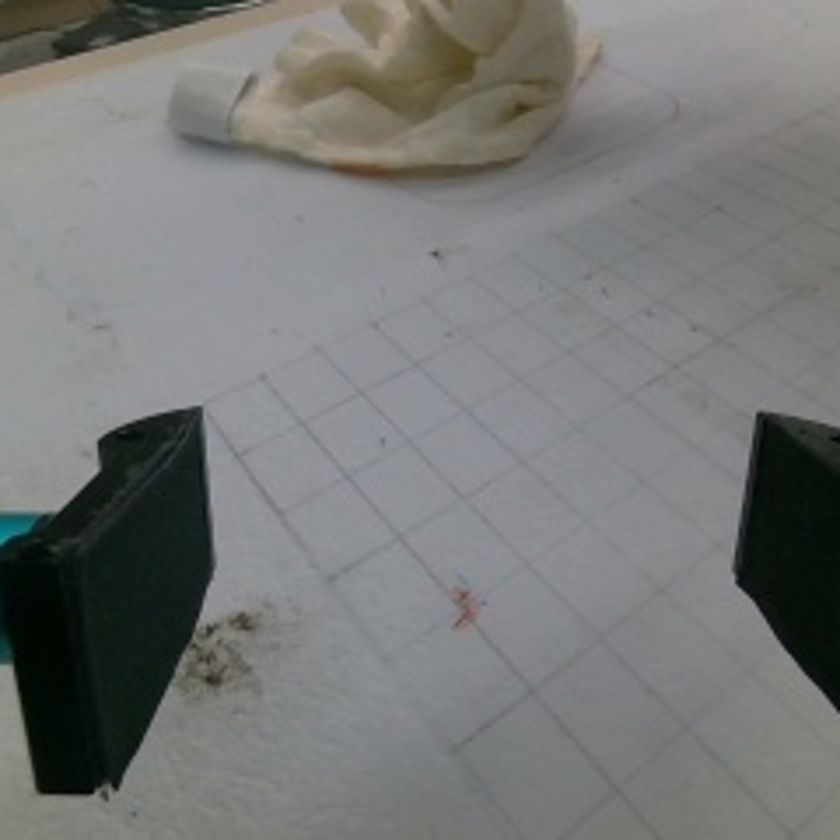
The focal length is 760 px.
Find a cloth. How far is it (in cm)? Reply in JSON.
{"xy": [432, 78], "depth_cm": 31.7}
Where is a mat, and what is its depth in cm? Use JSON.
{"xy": [572, 400], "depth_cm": 21.4}
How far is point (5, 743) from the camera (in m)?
0.148
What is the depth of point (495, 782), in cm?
14.0
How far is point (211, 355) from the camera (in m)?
0.234
